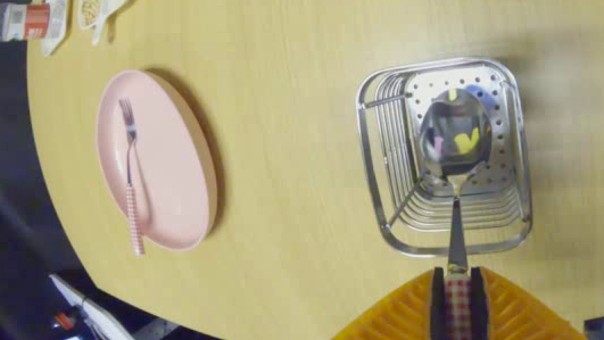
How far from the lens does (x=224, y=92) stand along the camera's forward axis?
326mm

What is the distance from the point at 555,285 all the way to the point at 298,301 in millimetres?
248

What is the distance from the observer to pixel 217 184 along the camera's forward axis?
1.188 ft

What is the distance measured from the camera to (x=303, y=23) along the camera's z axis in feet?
0.89

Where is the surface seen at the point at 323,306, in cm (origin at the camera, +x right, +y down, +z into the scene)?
(0.8, 15.7, 35.2)

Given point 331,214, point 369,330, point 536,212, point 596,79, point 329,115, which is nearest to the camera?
point 369,330

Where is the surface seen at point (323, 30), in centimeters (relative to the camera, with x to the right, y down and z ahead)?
(1.1, -12.1, 26.5)

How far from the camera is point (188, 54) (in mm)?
339

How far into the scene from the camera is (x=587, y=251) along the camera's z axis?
0.708 ft

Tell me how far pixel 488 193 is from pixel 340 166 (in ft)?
0.38

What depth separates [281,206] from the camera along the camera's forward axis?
0.33m

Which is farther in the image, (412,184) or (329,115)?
(329,115)

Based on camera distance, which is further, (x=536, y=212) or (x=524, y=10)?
(x=536, y=212)

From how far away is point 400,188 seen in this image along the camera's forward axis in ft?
0.81

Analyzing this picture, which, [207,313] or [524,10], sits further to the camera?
[207,313]

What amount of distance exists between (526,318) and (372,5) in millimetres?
247

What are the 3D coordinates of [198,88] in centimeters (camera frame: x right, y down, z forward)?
(-10.7, -8.2, 34.1)

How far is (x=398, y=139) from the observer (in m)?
0.24

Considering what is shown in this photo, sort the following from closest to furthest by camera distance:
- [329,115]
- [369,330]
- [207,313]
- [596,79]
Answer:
[369,330]
[596,79]
[329,115]
[207,313]

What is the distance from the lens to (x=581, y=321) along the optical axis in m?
0.23

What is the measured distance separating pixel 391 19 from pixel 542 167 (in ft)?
0.54

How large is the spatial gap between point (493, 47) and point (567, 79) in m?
0.06

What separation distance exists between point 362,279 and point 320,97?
0.18 meters
